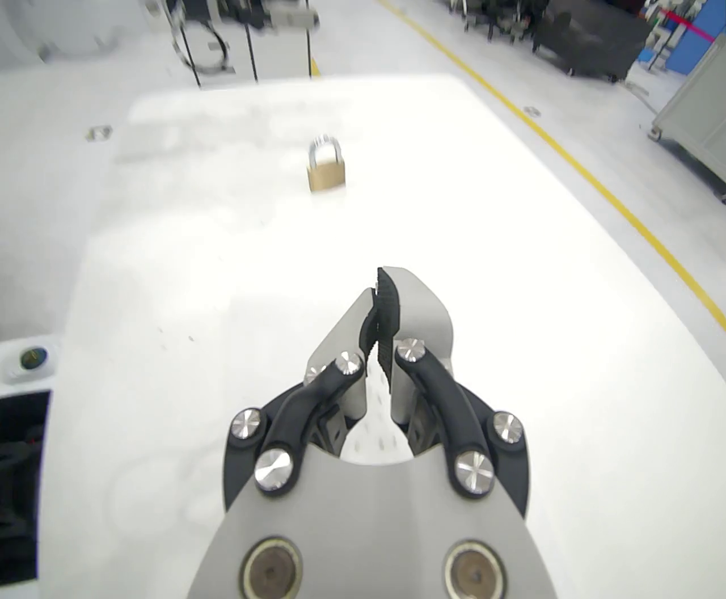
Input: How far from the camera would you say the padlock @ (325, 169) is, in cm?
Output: 31.5 cm
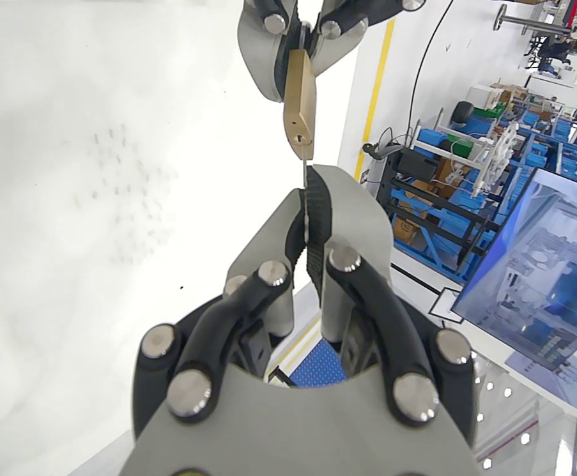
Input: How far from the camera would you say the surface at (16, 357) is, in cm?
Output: 28.0 cm
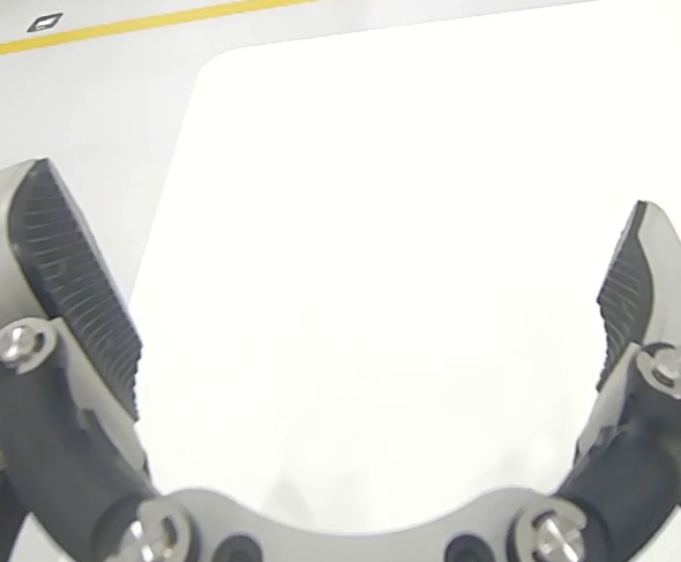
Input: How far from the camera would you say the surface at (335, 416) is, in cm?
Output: 26.2 cm
